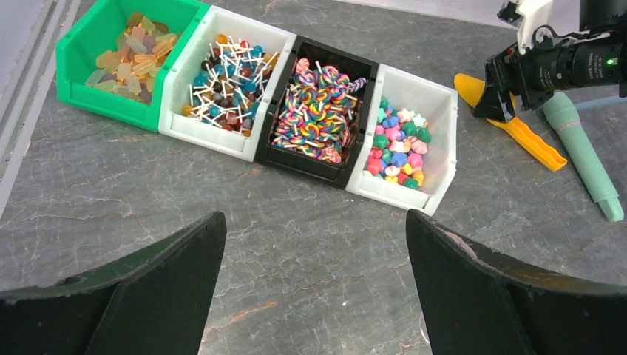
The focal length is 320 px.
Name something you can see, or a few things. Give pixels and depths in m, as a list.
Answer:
- candies (397,151): 0.451 m

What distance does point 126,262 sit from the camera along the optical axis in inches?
3.50

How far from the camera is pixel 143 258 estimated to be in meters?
0.09

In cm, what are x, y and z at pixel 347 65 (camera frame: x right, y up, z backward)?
(4.0, 16.0, -45.2)

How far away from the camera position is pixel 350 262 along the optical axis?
0.40 meters

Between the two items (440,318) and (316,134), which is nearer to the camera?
(440,318)

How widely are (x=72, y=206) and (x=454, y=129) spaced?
47.2 cm

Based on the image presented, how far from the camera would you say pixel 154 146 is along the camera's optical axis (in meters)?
0.41

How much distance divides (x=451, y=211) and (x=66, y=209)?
1.590 ft

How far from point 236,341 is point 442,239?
0.989ft

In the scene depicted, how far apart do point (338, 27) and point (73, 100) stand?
42.3cm

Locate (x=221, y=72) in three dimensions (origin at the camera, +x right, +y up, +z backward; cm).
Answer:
(-13.2, 14.5, -43.4)

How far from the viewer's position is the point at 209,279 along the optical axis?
12.9 cm

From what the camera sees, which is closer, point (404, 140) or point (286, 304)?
point (286, 304)

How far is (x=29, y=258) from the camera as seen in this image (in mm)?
327

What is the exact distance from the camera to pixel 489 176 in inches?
19.73

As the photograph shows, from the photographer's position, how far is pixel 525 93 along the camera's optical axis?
45.4 cm
